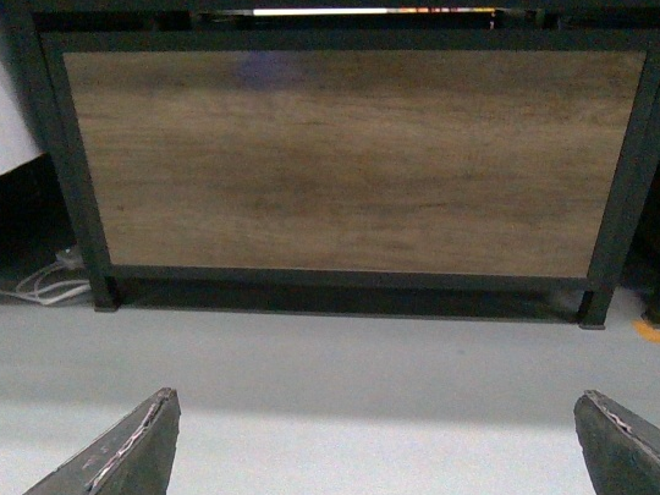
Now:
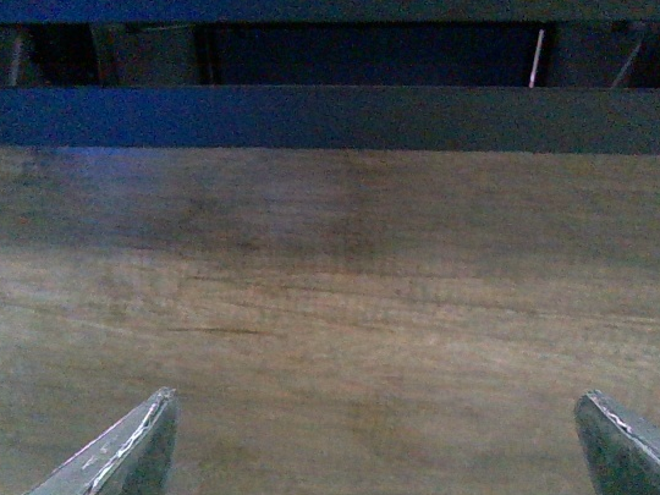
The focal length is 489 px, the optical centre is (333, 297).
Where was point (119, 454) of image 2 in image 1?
on the gripper
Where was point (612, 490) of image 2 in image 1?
on the gripper
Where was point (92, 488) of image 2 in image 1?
on the gripper
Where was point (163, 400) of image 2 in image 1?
on the gripper
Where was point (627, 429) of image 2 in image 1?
on the gripper
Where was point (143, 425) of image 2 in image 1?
on the gripper
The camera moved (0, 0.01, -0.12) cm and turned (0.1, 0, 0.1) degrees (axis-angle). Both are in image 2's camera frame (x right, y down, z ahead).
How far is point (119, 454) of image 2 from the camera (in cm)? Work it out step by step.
In image 1: it moves with the camera, so can't triangulate
Estimated depth ~ 7.8 cm
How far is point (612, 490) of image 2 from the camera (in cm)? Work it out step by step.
In image 1: it moves with the camera, so can't triangulate
Estimated depth ~ 8.9 cm
